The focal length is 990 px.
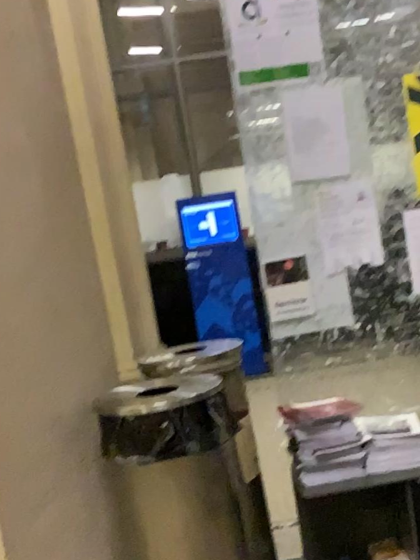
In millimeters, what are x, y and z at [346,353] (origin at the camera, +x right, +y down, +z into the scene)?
(492, 264, 3553)

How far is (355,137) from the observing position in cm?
347

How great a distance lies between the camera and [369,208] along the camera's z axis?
11.5ft

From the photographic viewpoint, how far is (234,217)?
3.41 m

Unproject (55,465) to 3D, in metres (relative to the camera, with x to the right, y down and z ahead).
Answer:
(-0.43, 0.52, 2.80)

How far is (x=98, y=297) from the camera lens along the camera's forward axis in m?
3.14

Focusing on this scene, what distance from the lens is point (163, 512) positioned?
8.67 feet

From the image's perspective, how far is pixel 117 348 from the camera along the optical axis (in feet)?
10.6

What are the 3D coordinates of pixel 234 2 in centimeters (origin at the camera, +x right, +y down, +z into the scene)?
(8, -92, 339)

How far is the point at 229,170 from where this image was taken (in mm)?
3452

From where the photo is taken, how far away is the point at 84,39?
122 inches

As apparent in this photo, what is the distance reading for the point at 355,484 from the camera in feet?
11.0
